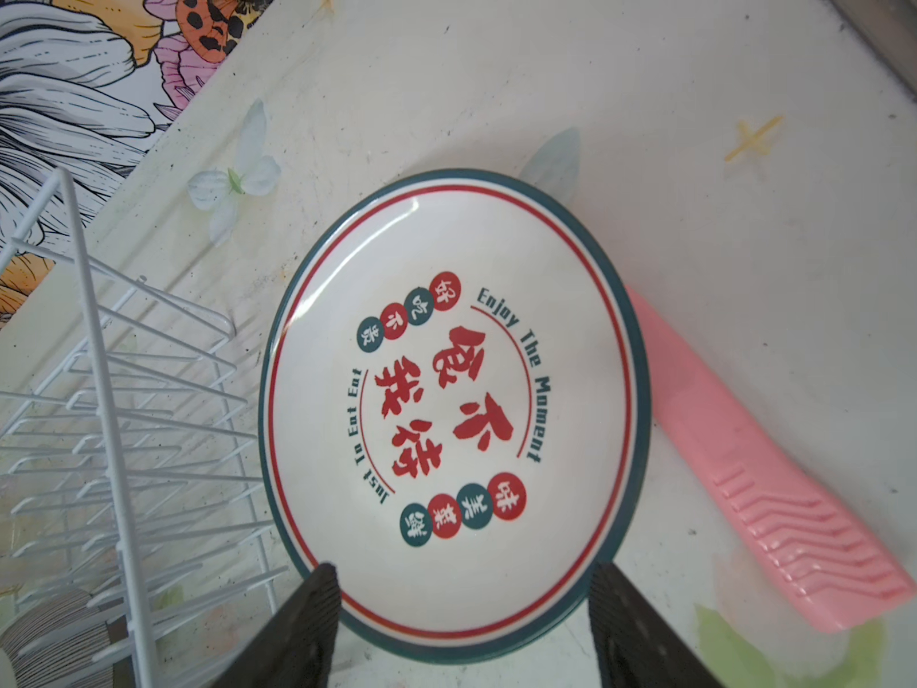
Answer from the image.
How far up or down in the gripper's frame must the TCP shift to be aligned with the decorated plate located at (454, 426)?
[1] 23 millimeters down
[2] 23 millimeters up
1
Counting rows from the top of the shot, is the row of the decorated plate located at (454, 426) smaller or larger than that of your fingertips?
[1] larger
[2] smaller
2
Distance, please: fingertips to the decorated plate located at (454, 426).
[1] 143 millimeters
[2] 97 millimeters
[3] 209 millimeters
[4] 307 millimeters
2
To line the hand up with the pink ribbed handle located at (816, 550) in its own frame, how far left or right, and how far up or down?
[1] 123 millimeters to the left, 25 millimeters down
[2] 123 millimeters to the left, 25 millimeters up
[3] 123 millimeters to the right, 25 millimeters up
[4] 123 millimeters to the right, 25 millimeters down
4
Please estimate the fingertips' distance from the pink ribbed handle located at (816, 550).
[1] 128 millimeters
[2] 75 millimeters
1
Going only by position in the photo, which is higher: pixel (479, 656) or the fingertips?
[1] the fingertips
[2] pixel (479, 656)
1
